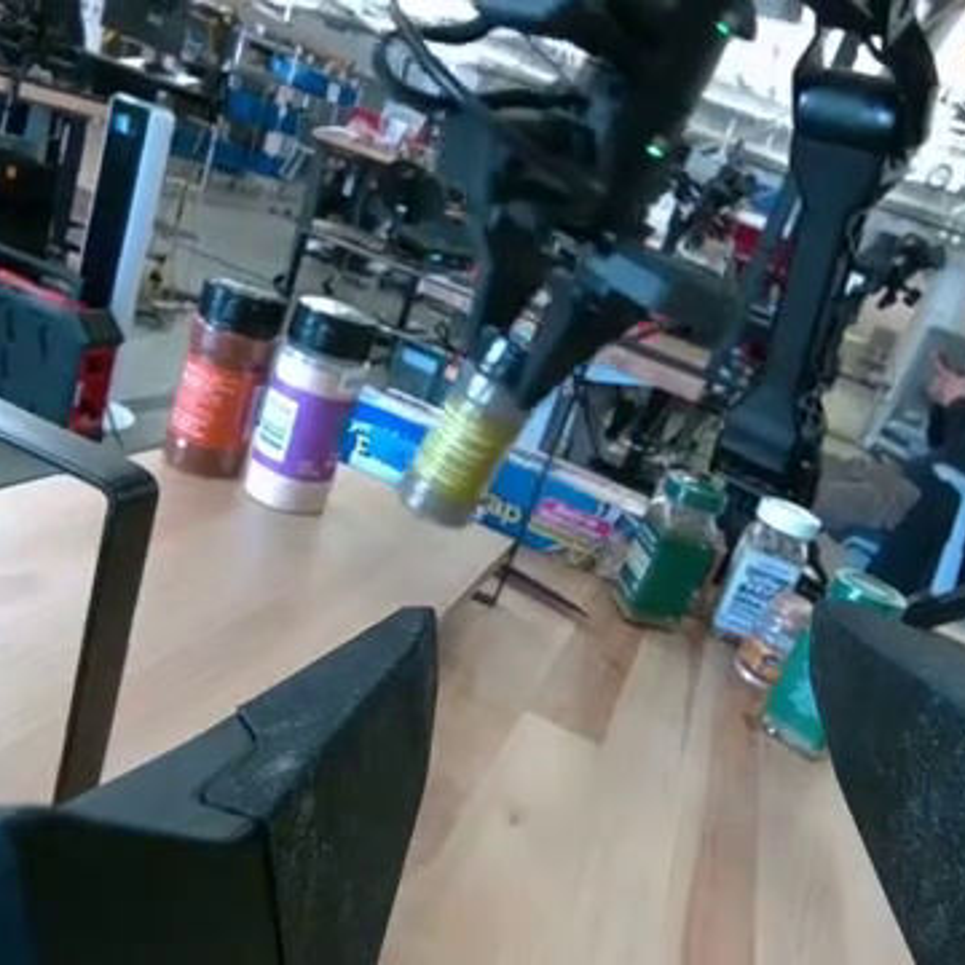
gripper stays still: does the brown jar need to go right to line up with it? Yes.
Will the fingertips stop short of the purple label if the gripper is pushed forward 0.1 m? Yes.
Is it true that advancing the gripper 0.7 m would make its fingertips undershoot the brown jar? No.
